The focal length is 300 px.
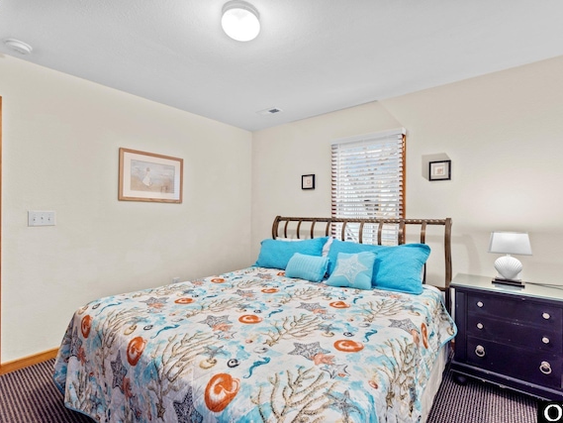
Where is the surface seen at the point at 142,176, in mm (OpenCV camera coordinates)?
(-1491, -375, 3275)

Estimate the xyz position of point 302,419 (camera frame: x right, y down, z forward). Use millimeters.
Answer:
(67, 655, 931)

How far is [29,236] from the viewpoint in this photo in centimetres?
259

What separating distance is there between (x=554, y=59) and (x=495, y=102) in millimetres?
460

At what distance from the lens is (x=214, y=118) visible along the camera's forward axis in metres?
3.89

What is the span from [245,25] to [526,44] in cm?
201

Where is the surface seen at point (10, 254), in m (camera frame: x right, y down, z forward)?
(-2.19, 0.34, 2.50)

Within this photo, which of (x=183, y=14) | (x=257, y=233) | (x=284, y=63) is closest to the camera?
(x=183, y=14)

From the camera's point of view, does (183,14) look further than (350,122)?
No

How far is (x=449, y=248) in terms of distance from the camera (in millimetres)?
2508

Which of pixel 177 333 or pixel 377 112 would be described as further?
pixel 377 112

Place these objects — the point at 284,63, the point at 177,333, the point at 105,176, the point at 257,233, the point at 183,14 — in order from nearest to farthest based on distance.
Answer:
the point at 177,333 < the point at 183,14 < the point at 284,63 < the point at 105,176 < the point at 257,233

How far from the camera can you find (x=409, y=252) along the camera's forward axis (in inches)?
95.4

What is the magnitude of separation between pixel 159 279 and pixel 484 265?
327 centimetres

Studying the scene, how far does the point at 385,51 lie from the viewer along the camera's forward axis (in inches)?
86.5

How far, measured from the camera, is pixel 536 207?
2.27 meters

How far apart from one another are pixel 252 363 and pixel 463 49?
8.30 feet

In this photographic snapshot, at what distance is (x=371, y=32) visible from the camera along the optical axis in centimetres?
197

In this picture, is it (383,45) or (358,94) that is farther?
(358,94)

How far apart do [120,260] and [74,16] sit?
2.11 meters

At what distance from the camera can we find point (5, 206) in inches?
97.5

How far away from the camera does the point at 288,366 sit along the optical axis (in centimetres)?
119

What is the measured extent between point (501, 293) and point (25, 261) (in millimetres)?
3729
